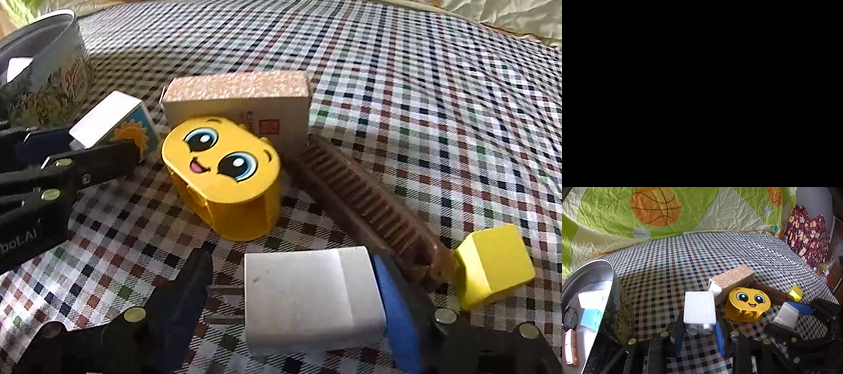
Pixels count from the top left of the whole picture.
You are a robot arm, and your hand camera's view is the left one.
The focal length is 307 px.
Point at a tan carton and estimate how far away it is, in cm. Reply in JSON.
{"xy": [237, 103], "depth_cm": 14.6}
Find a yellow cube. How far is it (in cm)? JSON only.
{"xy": [493, 264], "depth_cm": 9.9}
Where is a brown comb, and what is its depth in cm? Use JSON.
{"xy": [363, 211], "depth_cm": 13.0}
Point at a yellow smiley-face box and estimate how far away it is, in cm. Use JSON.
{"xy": [224, 175], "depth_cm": 12.4}
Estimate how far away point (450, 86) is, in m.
0.222
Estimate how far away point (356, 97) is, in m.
0.207
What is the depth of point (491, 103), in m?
0.209
